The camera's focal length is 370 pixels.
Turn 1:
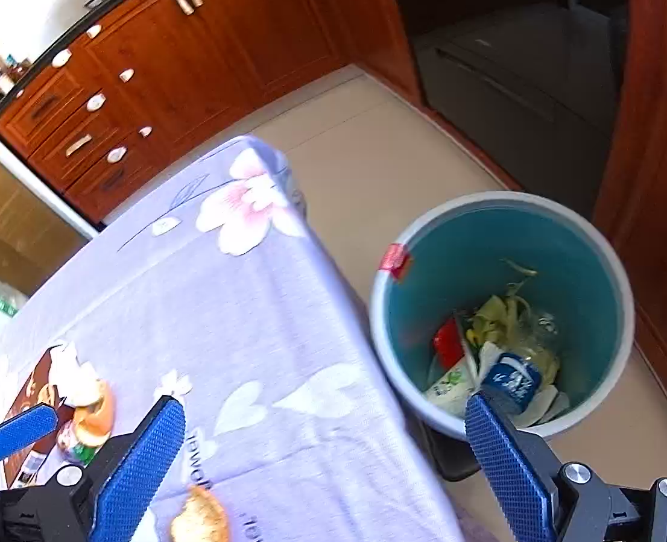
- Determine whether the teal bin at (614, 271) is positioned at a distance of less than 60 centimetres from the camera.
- Yes.
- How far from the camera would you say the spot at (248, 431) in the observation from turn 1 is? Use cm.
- About 24.0 centimetres.
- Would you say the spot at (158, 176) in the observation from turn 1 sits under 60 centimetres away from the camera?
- No.
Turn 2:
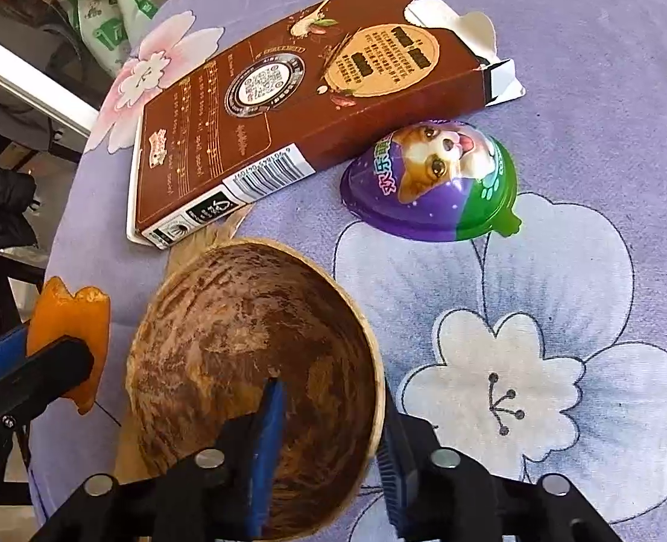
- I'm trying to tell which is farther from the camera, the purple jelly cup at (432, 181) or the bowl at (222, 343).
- The bowl.
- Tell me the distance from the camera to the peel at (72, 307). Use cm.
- About 10.3 centimetres.
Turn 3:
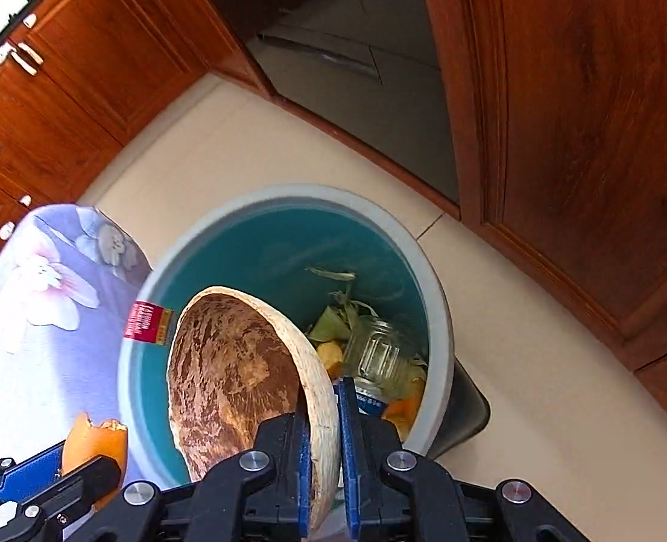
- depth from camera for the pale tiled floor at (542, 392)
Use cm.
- About 50.5 centimetres.
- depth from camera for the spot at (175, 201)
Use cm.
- About 101.4 centimetres.
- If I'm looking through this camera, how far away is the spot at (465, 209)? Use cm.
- About 54.3 centimetres.
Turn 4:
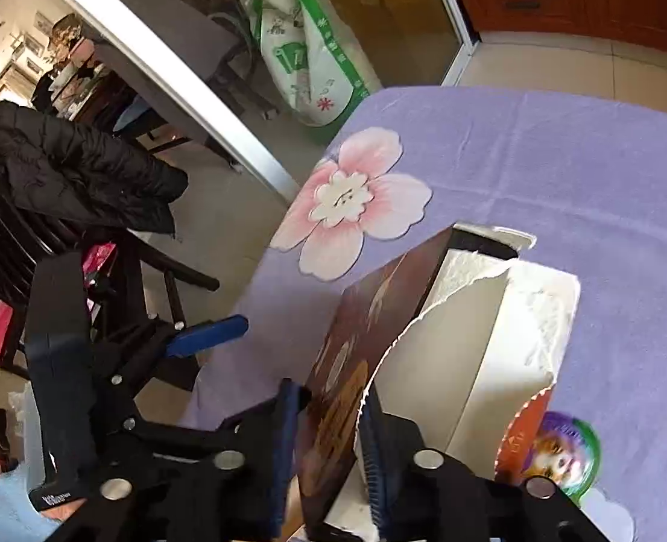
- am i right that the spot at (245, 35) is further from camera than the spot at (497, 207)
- Yes.
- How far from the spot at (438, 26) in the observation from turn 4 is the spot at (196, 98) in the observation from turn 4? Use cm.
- About 91.4 centimetres.
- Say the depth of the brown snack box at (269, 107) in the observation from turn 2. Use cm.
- About 15.3 centimetres.
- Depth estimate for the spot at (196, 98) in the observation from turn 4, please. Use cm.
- About 47.5 centimetres.
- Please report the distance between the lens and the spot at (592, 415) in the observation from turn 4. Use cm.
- About 16.3 centimetres.
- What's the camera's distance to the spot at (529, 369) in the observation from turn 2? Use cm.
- About 11.1 centimetres.
